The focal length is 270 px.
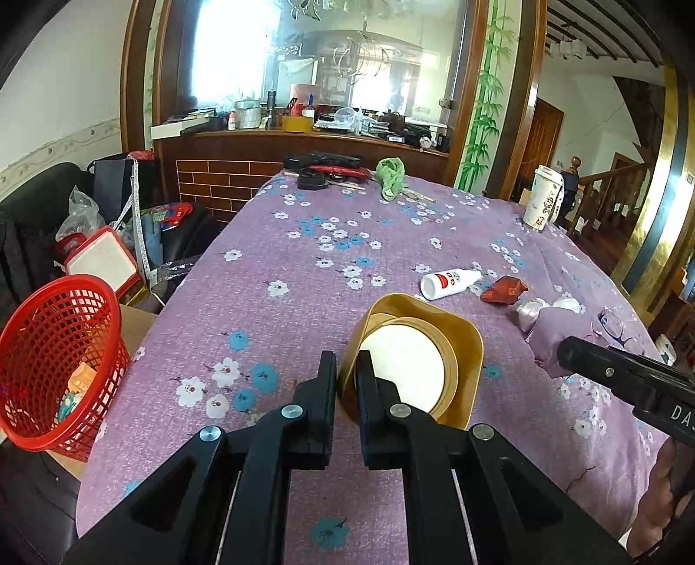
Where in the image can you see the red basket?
(51, 360)

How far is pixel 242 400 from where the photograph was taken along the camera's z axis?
0.177 meters

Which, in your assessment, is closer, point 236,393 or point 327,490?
point 327,490

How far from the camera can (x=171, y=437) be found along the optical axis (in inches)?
5.44

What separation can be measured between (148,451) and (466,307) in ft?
1.144

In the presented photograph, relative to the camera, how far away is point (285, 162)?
61.2 cm

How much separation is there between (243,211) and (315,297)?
9.45 inches

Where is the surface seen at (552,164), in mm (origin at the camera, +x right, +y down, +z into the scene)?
(3778, -2270, 3368)

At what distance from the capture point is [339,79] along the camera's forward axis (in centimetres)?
78.7

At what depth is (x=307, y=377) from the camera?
0.668 feet

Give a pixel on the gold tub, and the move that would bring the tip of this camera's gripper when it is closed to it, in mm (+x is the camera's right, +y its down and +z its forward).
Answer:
[417,343], offset (37, -7, 1)

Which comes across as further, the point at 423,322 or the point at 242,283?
the point at 242,283

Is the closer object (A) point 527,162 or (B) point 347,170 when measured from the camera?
(B) point 347,170

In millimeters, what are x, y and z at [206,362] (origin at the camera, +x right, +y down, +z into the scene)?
(-116, 61, 195)

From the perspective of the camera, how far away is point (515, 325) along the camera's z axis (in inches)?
11.19

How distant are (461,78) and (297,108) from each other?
2.007ft

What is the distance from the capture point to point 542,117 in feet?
9.701

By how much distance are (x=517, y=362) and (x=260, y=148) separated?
933 mm

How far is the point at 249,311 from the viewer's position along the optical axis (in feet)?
0.813
